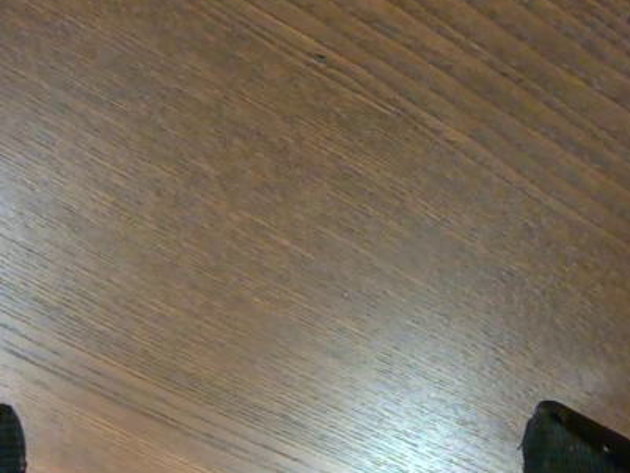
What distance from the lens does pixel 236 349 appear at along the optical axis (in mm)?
204

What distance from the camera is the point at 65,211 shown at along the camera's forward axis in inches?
7.30

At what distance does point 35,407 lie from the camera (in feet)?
0.739

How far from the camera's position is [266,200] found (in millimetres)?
178

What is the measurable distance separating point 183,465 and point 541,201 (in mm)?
190

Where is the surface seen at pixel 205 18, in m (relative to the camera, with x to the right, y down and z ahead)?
(-0.034, -0.068, 0.157)

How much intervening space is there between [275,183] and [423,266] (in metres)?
0.060

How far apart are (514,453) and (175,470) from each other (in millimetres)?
151

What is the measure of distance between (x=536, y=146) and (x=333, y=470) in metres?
0.157

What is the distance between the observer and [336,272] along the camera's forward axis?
18.7 centimetres

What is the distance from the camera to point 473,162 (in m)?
0.169

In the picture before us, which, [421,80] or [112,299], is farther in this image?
[112,299]

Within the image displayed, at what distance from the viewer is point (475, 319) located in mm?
191

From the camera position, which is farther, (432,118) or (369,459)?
(369,459)

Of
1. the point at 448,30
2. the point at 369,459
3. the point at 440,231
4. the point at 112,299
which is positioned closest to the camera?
the point at 448,30

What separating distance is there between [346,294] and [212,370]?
6.6 centimetres

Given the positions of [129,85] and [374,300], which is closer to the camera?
[129,85]

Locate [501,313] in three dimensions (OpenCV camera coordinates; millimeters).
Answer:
(67, 28, 189)

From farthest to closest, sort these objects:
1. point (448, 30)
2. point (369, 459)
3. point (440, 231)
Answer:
1. point (369, 459)
2. point (440, 231)
3. point (448, 30)

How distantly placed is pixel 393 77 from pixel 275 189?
0.172 ft

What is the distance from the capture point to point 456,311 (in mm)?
190

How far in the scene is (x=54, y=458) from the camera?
23.7 centimetres

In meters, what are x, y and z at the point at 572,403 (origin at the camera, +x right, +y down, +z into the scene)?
(0.099, 0.065, 0.202)
